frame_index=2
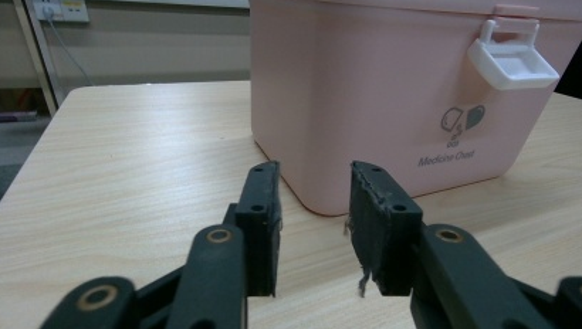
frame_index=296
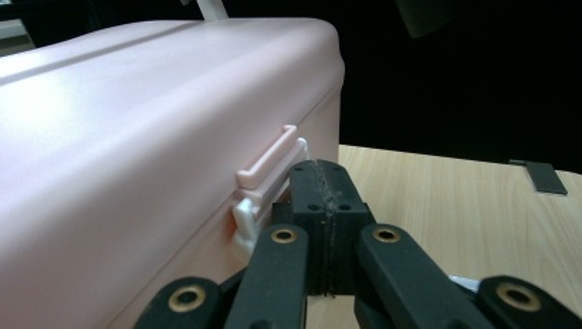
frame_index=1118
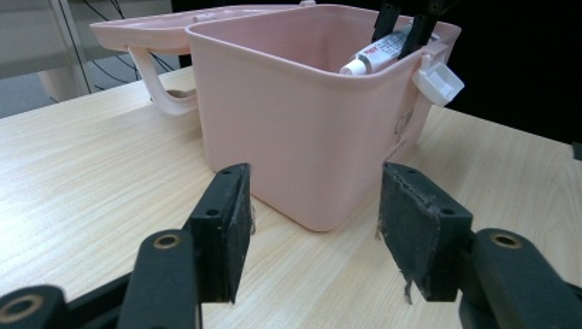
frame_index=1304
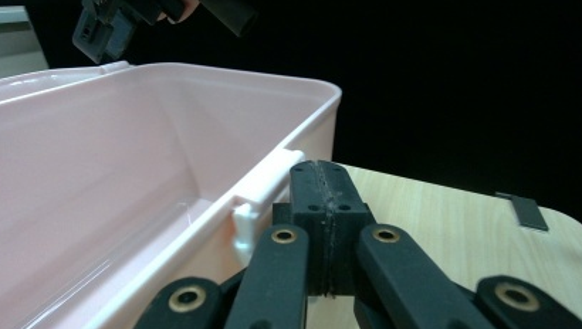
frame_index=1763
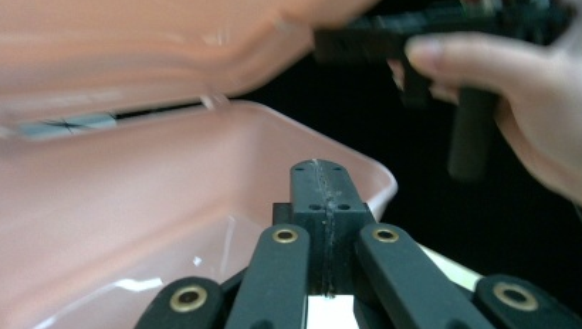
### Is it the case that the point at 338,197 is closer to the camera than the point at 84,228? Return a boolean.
True

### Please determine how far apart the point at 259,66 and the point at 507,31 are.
It's about 17.0 cm.

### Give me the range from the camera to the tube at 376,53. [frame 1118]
The depth is 24.2 cm.

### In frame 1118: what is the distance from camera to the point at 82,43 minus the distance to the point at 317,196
Just about 113.1 cm.

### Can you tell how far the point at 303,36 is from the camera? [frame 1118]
The depth is 35.6 cm.

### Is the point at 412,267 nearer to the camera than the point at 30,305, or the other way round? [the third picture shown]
Should be the point at 30,305.

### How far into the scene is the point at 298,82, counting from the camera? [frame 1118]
17.6 cm.

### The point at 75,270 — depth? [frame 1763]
Depth: 23.4 cm.

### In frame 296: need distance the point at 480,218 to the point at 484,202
They're about 2.3 cm apart.

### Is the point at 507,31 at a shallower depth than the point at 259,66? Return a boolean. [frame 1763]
True

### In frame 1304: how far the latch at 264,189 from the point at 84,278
My estimate is 20.5 cm.

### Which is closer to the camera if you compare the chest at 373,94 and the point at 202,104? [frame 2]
The nearer one is the chest at 373,94.

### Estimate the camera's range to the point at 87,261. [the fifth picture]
Approximately 23.9 cm.

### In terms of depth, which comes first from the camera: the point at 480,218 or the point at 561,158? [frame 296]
The point at 480,218, it seems.

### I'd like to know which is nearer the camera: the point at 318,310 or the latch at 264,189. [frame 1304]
That's the latch at 264,189.

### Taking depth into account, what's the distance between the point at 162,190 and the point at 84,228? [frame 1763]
approx 6.4 cm

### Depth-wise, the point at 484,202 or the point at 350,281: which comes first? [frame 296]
Should be the point at 350,281.

